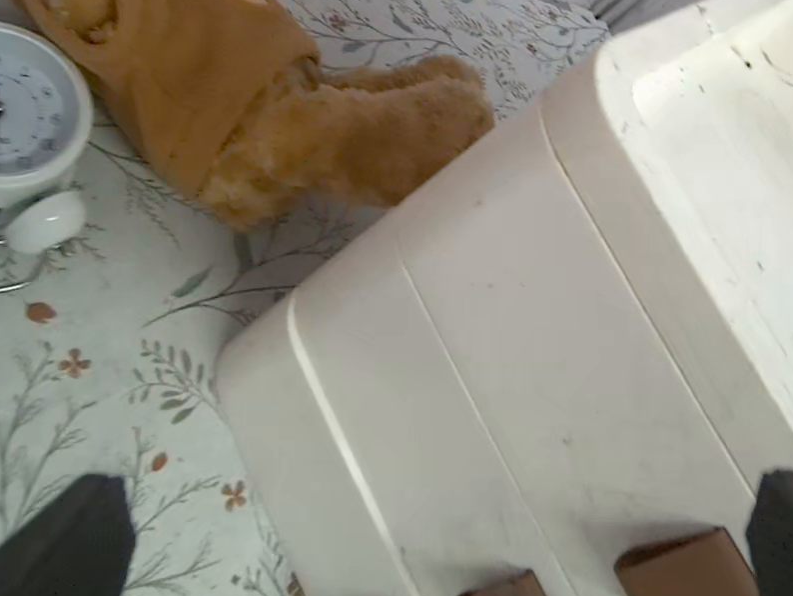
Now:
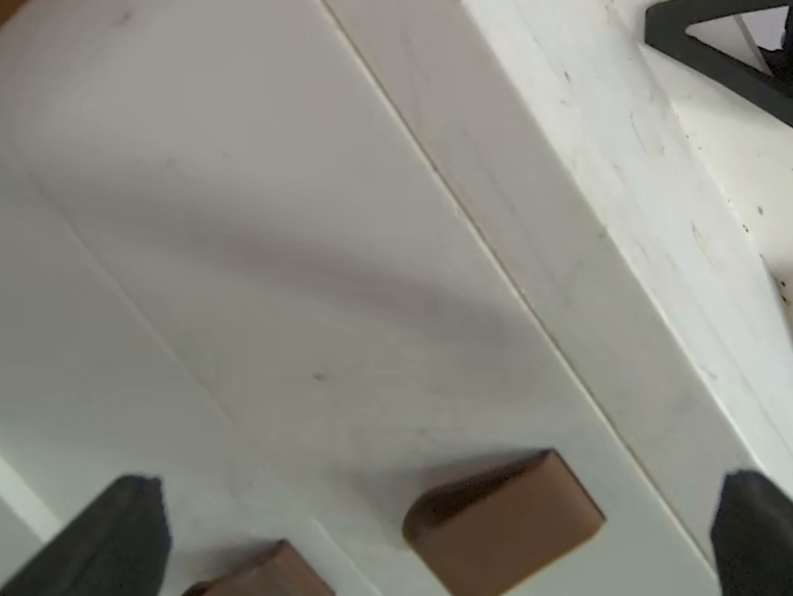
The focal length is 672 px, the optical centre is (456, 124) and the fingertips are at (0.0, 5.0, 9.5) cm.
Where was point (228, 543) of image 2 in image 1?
[491, 564]
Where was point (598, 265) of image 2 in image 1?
[748, 388]
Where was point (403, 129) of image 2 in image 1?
[628, 286]
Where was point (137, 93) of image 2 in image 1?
[481, 244]
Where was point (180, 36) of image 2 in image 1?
[504, 206]
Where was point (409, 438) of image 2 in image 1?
[623, 500]
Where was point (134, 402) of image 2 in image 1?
[446, 444]
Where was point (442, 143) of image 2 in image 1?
[651, 297]
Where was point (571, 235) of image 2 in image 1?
[729, 364]
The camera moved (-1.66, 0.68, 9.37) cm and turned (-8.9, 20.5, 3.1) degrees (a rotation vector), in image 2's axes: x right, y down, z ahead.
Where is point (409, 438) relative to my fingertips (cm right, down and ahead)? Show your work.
Same point in image 1: (623, 500)
Lens distortion: small, but non-square pixels can throw off triangulation
Depth ≈ 13.5 cm
Right of the camera ≈ -0.9 cm
Down from the camera ≈ 5.9 cm
Offset = (right, down, depth) - fingertips = (-0.9, 5.9, 13.5) - (0.0, 5.0, 9.5) = (-0.9, 0.9, 4.0) cm
Between the fingers? no
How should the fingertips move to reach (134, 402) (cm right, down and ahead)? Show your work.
Same point in image 1: (446, 444)
Lens distortion: small, but non-square pixels can throw off triangulation
Depth ≈ 14.9 cm
Right of the camera ≈ -7.1 cm
Down from the camera ≈ 5.8 cm
Offset = (right, down, depth) - fingertips = (-7.1, 5.8, 14.9) - (0.0, 5.0, 9.5) = (-7.1, 0.8, 5.4) cm
Between the fingers? no
